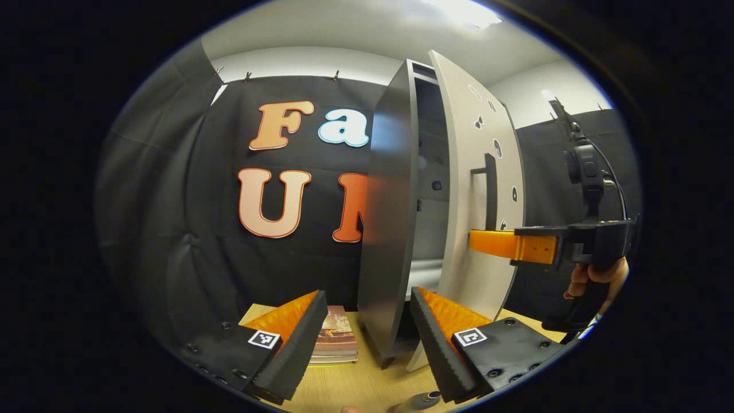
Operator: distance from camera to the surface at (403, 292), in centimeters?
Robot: About 29.3 centimeters from the camera.
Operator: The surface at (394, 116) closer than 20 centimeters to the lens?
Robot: no
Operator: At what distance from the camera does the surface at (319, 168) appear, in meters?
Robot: Somewhere near 0.718 meters.
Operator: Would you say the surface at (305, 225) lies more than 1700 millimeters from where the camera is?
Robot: no
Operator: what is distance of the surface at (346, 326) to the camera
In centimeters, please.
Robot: 43.7 centimeters.
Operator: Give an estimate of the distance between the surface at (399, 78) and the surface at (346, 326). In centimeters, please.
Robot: 80.7 centimeters or so.
